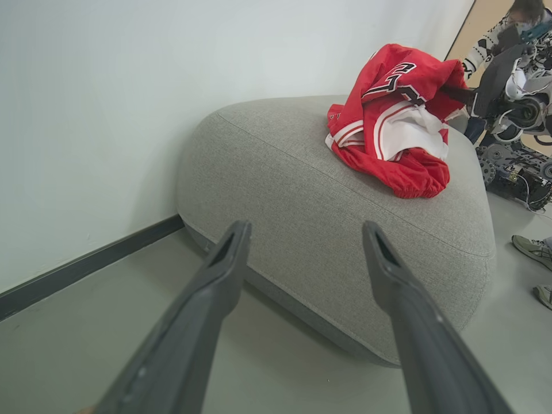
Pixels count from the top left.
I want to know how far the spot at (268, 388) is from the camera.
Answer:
17.9 inches, roughly.
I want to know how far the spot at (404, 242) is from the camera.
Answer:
14.5 inches, roughly.
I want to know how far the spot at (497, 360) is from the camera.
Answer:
23.9 inches, roughly.
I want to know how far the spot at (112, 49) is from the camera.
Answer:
14.8 inches, roughly.
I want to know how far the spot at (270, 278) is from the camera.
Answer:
19.2 inches, roughly.
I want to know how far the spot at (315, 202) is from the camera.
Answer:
16.1 inches, roughly.
